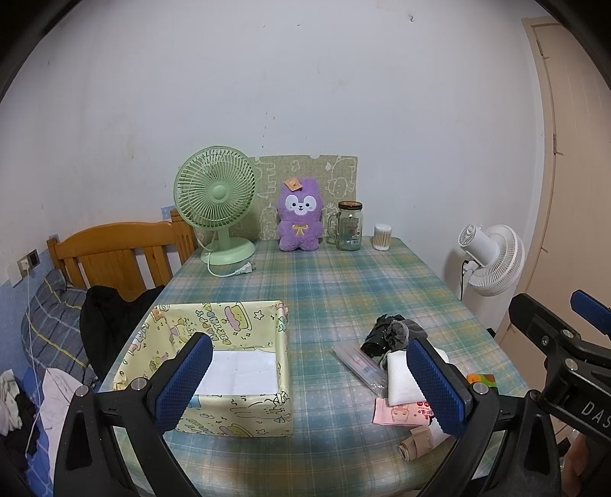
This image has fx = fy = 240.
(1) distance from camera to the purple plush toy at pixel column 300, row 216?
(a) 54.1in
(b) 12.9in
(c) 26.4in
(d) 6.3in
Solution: (c)
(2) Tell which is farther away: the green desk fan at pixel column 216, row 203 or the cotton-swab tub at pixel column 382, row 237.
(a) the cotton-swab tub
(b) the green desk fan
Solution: (a)
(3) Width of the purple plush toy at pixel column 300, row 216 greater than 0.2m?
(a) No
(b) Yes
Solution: (a)
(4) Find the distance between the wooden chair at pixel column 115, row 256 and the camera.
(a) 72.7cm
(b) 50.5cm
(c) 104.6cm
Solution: (a)
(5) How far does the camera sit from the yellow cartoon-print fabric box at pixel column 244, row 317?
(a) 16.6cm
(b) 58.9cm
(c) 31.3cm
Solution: (c)
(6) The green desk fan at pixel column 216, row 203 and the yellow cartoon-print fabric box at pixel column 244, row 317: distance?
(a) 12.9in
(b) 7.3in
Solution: (a)
